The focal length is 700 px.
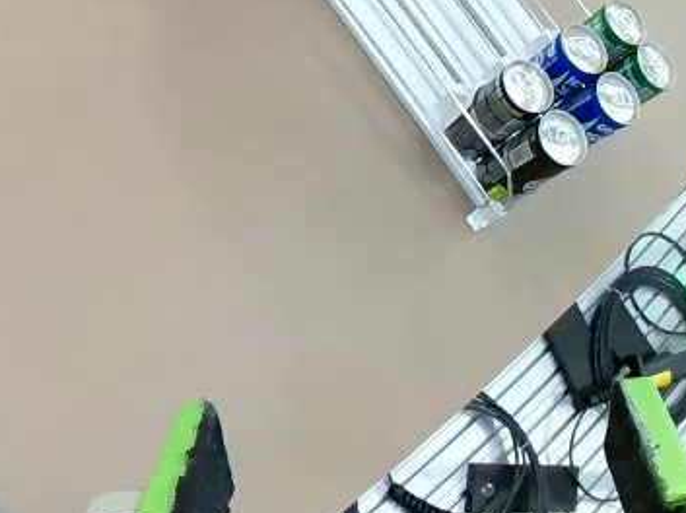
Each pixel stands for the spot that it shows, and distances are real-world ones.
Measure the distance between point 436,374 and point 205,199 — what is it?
25.9 cm

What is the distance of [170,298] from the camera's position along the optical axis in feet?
1.858

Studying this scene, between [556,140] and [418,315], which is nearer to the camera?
[556,140]

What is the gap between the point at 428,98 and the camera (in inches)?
26.96

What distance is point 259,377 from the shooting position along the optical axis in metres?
0.578

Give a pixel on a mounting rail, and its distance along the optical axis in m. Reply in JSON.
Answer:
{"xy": [564, 434], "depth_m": 0.834}

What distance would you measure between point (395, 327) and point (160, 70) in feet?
1.025

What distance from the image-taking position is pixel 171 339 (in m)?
0.560

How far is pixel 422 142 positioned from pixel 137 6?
30.5 centimetres

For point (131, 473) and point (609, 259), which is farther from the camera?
point (609, 259)

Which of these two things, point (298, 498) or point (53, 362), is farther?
point (298, 498)

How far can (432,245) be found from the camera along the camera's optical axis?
2.164 feet

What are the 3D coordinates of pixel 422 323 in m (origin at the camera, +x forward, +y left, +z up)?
(0.639, -0.072, -0.062)

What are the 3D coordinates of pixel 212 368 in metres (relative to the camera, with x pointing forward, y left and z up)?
(0.567, 0.106, -0.092)

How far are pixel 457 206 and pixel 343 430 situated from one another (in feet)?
0.794

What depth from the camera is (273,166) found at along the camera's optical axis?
0.622 metres

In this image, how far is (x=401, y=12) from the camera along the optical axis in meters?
0.699

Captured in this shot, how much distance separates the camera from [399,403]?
61.5 cm
